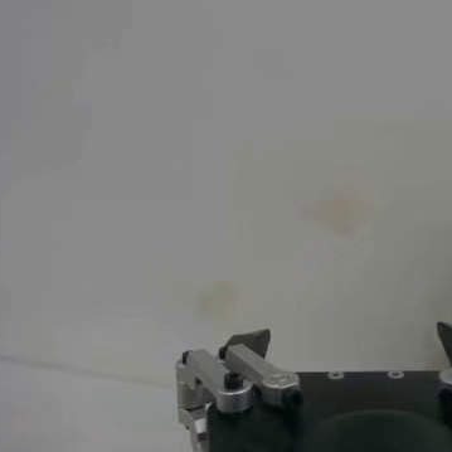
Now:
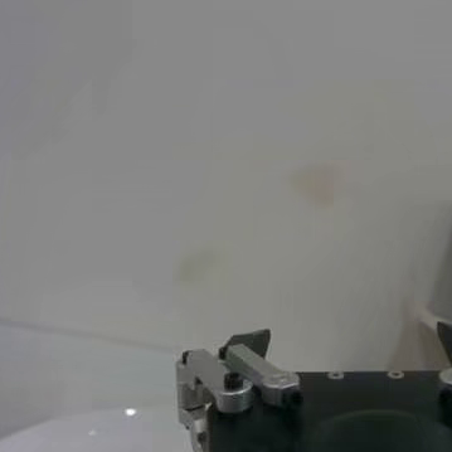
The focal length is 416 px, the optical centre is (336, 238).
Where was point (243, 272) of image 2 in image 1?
[263, 307]
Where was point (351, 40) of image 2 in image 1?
[370, 72]
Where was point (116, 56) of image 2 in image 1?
[138, 94]
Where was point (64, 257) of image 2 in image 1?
[84, 295]
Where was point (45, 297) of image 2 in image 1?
[65, 336]
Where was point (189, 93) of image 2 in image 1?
[209, 129]
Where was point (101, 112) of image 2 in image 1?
[122, 150]
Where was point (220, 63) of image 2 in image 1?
[240, 98]
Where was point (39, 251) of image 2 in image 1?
[60, 289]
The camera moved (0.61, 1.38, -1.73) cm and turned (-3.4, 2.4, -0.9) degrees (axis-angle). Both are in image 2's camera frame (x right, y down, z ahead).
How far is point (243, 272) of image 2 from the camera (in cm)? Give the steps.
Same point in image 1: (263, 307)
Lens distortion: small
With the camera's turn undone = (263, 307) rotated by (3.4, -2.4, 0.9) degrees = (245, 281)
Disparity in y = 281 − 272 = 9 px, too small to triangulate
Depth by eye ≈ 67.6 cm
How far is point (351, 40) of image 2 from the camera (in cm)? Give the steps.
Same point in image 1: (370, 72)
Lens distortion: small
With the camera's turn undone = (370, 72) rotated by (3.4, -2.4, 0.9) degrees = (356, 44)
Disparity in x = 356 − 351 = 5 px, too small to triangulate
Depth by eye ≈ 67.6 cm
